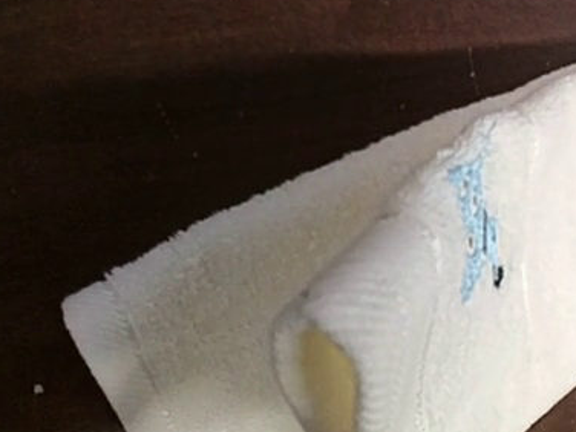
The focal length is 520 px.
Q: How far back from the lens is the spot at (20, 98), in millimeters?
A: That's 117 mm.
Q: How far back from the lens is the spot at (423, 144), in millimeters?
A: That's 161 mm.
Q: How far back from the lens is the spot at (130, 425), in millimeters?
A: That's 131 mm.
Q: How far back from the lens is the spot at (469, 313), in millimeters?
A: That's 152 mm.
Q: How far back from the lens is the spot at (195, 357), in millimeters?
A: That's 134 mm.
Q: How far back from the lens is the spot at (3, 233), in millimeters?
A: That's 118 mm.
